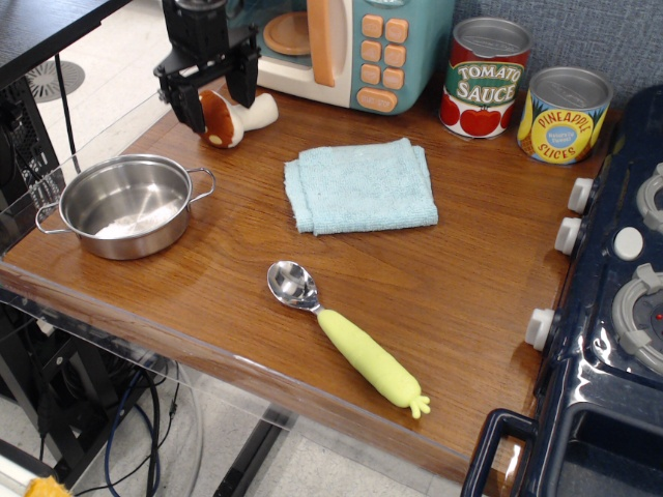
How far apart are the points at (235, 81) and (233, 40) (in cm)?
4.6
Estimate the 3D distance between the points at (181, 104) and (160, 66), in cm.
3.3
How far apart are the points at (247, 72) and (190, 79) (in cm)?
5.2
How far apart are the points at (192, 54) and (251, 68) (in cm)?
5.5
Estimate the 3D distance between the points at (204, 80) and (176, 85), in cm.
2.9
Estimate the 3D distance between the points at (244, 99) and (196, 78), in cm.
6.1
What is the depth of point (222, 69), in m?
0.530
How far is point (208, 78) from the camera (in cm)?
52.4
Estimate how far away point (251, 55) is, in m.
0.535
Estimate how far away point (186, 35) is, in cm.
49.8
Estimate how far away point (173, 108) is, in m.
0.532
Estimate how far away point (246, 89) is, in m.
0.556
